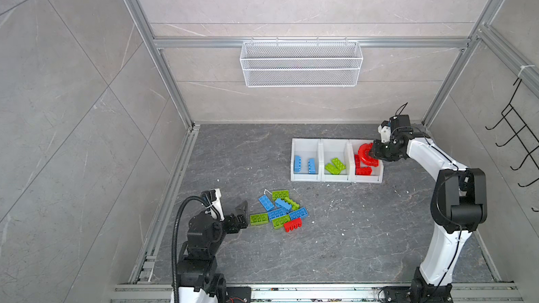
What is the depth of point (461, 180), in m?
0.567
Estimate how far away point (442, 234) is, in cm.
56.8
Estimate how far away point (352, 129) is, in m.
1.214
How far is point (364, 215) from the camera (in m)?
0.930
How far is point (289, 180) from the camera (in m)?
1.012
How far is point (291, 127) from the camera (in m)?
1.217
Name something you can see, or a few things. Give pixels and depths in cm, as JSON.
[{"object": "blue lego brick right low", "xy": [312, 166], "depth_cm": 103.1}, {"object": "blue lego brick right upright", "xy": [297, 159], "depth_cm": 105.1}, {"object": "black wire hook rack", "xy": [534, 150], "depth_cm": 68.8}]
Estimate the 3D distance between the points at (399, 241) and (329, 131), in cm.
56.3
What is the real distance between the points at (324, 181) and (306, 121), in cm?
37.4
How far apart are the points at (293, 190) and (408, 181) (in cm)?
47.6
